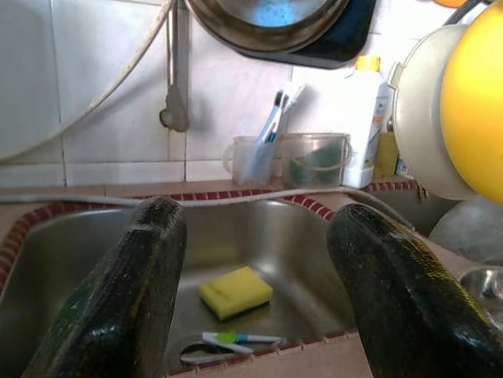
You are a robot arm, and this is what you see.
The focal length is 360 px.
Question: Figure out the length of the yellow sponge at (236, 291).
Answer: 9.4 centimeters

